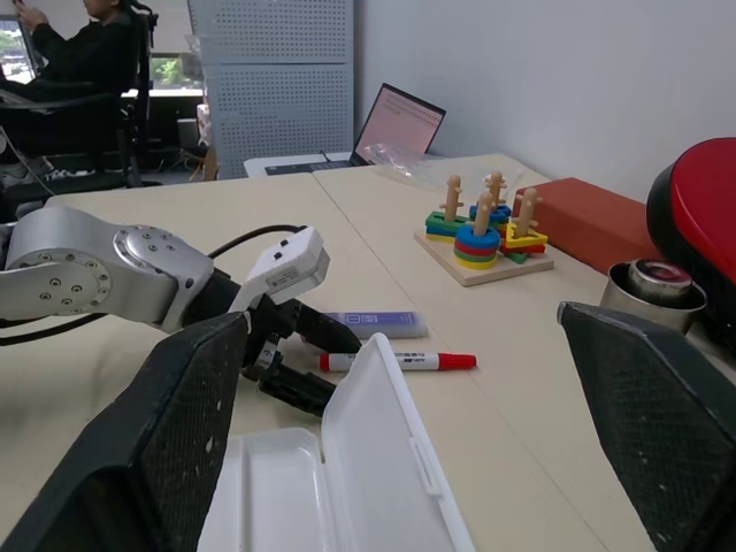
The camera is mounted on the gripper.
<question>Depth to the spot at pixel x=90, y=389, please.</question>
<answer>34.4 centimeters</answer>
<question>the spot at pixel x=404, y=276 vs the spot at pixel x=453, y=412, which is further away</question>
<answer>the spot at pixel x=404, y=276</answer>
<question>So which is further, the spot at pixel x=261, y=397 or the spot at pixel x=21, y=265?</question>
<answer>the spot at pixel x=261, y=397</answer>
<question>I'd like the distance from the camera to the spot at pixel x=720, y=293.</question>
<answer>38.1 centimeters</answer>
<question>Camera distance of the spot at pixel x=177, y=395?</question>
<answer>6.7 centimeters</answer>
